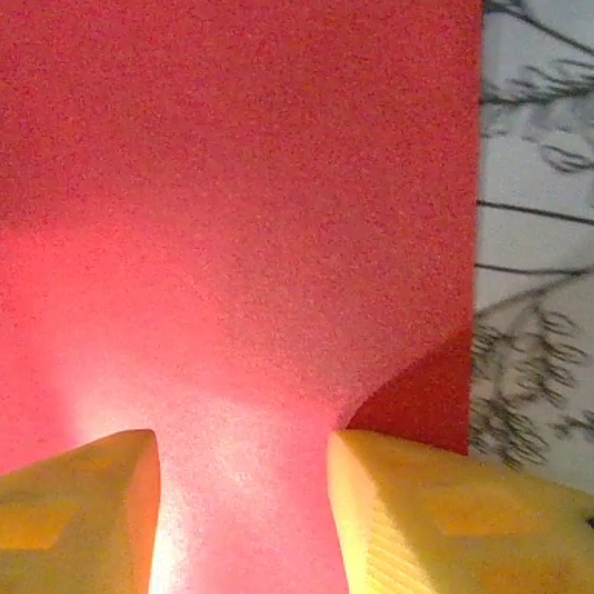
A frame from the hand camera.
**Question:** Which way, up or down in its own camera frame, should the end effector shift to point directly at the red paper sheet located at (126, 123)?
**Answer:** up

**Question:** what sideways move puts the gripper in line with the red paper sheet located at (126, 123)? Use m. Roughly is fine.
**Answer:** left 0.02 metres

